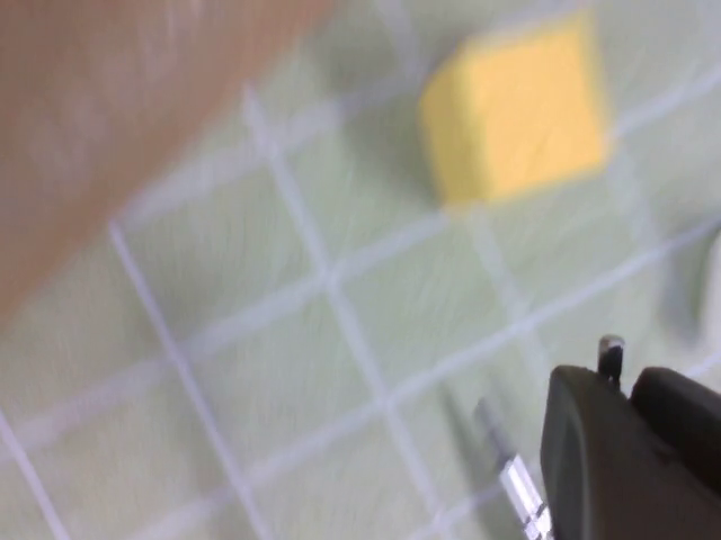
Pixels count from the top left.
Q1. distance camera pixel <258, 18>
[inches] No need to be exact. Leave out the unit.
A1. 8

Q2. If I'm looking through this camera, how far away is pixel <664, 216> (inches)? No need to be exact. Leave out the unit.
A2. 9

Q3. Let me check the distance from pixel <666, 74> to pixel <140, 271>. [inches] No need to be exact. Leave out the unit.
A3. 7

Q4. Give an estimate of the distance between pixel <258, 18> and pixel <273, 258>. [inches] No need to be exact. Leave out the unit.
A4. 3

